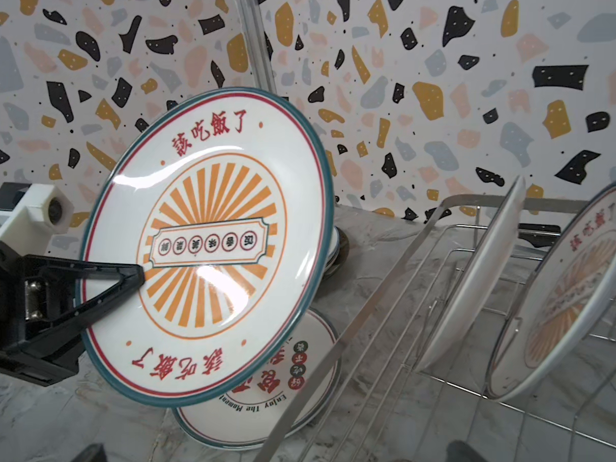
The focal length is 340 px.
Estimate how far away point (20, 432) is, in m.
0.421
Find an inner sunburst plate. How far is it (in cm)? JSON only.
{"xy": [211, 209], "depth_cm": 24.5}
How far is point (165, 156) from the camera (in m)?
0.269
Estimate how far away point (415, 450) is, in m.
0.295
